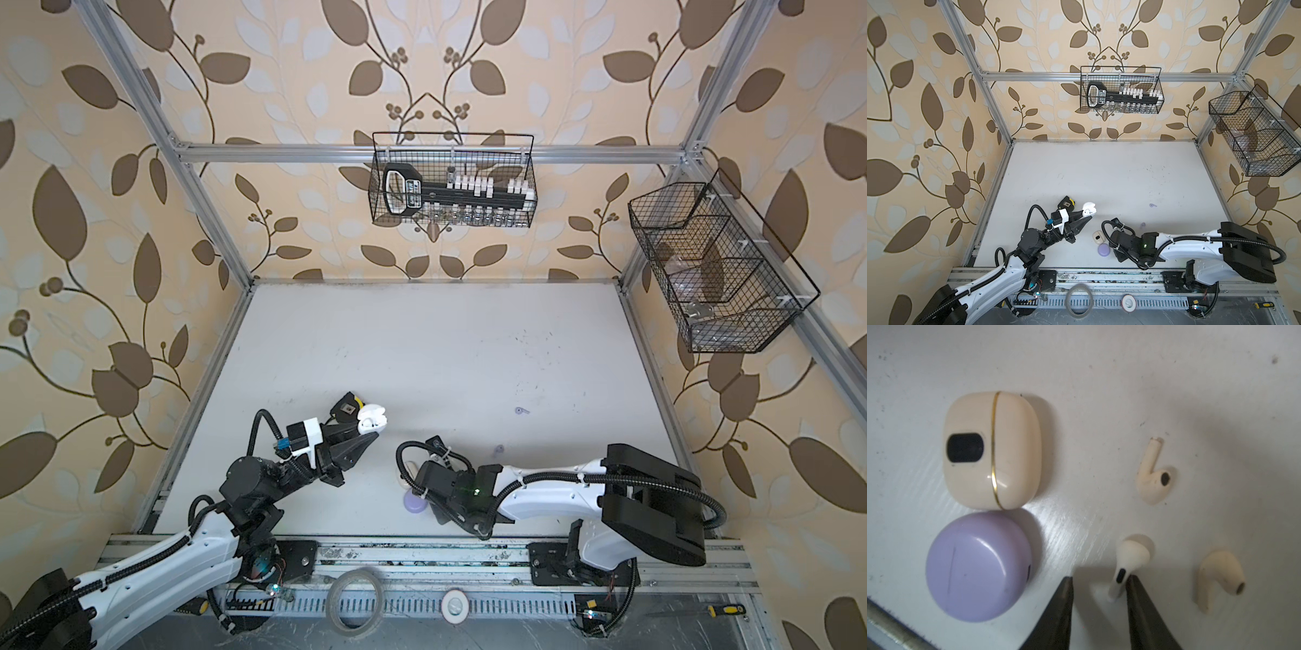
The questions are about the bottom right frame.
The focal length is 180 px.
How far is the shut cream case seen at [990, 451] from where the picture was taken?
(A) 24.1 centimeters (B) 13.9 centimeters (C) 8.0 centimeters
C
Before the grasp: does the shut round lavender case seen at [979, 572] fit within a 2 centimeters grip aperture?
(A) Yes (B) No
B
